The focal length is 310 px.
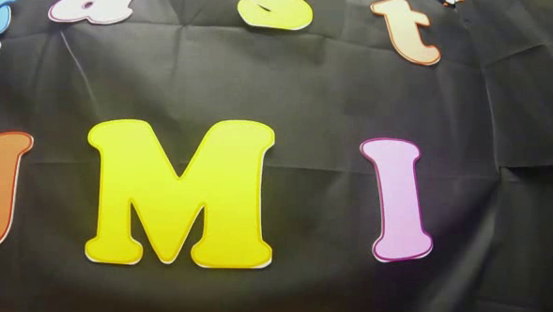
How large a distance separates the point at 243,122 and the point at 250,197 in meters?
0.16

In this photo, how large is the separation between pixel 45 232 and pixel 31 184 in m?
0.12

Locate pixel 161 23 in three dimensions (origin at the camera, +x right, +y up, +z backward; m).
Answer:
(-0.227, 0.340, -0.565)

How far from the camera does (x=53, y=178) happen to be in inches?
18.53

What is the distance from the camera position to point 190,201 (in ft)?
1.68

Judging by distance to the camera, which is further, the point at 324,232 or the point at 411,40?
the point at 411,40

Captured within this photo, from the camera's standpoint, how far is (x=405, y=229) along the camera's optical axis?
0.60 metres

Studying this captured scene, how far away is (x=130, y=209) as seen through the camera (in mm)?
485

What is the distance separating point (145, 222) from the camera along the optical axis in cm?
48.4

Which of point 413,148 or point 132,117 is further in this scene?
point 413,148

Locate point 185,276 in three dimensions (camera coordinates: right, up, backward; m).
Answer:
(-0.160, -0.247, -0.485)

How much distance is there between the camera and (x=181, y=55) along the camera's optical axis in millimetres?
556

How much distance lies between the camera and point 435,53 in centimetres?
73.0

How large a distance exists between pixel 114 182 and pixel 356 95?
0.53 metres

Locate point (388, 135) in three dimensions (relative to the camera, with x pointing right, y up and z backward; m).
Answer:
(0.250, 0.058, -0.639)

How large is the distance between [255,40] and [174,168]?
35.0cm

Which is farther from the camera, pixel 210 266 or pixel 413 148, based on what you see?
pixel 413 148

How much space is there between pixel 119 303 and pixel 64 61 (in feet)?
1.93

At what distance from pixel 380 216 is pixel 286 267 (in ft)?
0.76

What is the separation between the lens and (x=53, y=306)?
0.42 metres

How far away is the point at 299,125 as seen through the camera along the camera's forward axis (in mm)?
591
